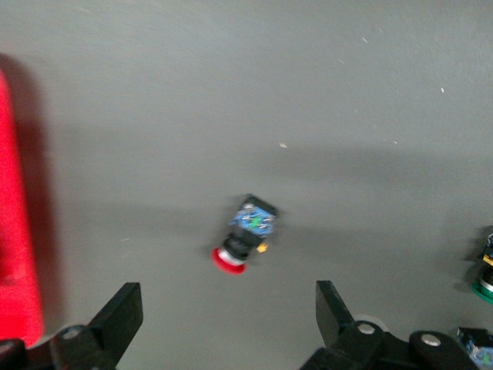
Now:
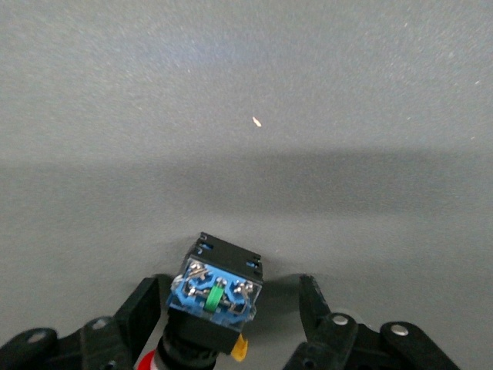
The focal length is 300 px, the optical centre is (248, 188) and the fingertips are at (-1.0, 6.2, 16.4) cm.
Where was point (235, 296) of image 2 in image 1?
[264, 222]
